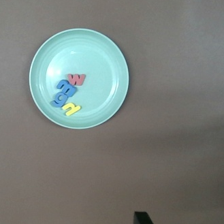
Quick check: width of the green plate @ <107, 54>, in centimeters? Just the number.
20.0
